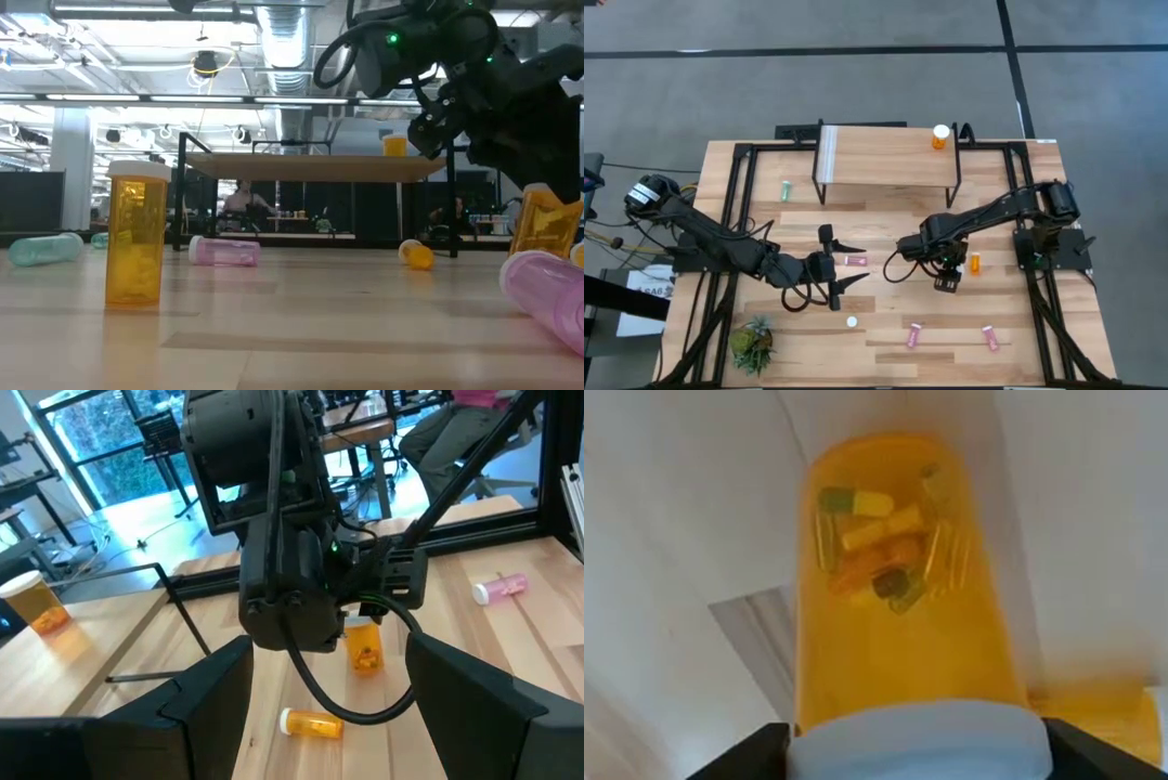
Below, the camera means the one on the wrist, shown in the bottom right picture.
**What's the distance from my viewpoint to the orange bottle at column 901, row 573? In centimeters, please. Number only.**
9.8

**Based on the hand-eye camera, up or down to aim at the orange bottle at column 901, row 573?**
up

**how much do we shift the wrist sideways to center the fingers on the orange bottle at column 901, row 573
In centimeters, please. Number only. Use signs: + is right.**
-0.3

